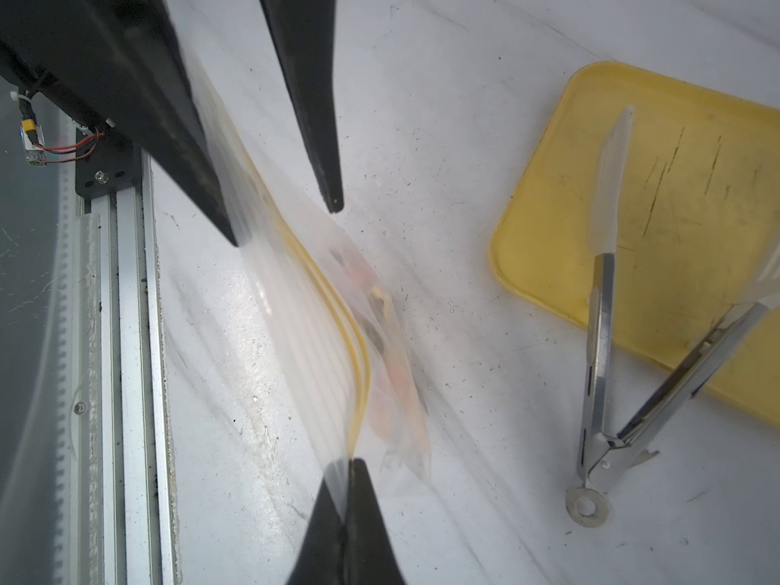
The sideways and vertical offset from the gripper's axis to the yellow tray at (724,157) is 0.305 m to the right and 0.061 m up.
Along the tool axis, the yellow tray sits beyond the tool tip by 0.223 m.
